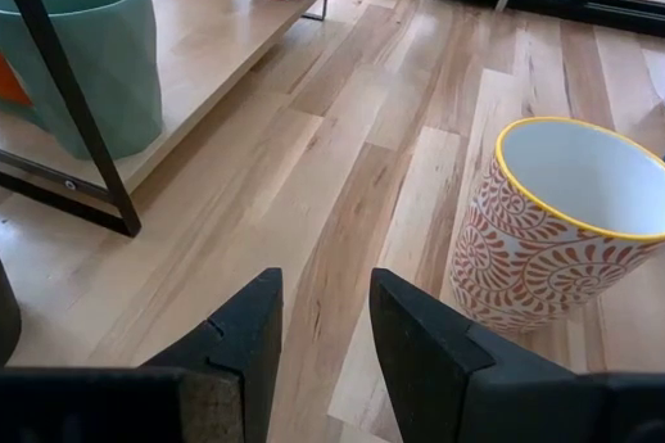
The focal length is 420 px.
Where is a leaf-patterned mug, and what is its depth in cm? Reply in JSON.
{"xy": [580, 204], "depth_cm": 23.4}
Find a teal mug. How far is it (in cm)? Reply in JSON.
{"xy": [102, 10], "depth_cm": 20.6}
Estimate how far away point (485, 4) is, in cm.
60.2
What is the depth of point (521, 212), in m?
0.187
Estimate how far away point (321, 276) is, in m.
0.273
